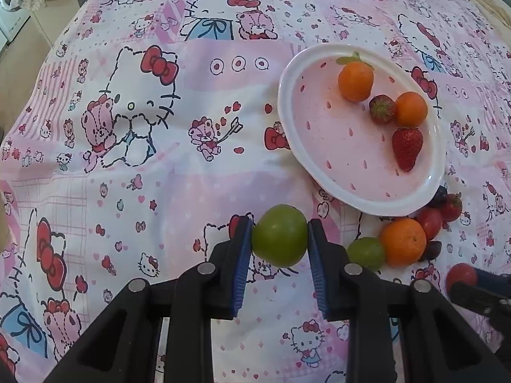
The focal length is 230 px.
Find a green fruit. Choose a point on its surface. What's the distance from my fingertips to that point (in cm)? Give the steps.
Where the fingertips would meet: pixel (278, 226), depth ≈ 13.1 cm
Green fruit: pixel (280, 235), depth ≈ 10.7 cm
Ahead = object depth − fingertip depth = 10.7 − 13.1 = -2.4 cm
Right of the fingertips ≈ 0.1 cm
Down from the fingertips ≈ -0.2 cm
Straight-line distance = √(ahead² + right² + down²) = √((-2.4)² + 0.1² + (-0.2)²) = 2.4 cm
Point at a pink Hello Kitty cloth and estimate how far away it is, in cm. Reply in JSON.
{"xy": [143, 113], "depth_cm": 18.0}
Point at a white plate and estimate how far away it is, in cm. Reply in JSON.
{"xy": [295, 127], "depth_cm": 20.1}
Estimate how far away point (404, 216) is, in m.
0.18
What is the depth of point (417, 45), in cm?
29.1
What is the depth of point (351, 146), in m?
0.22
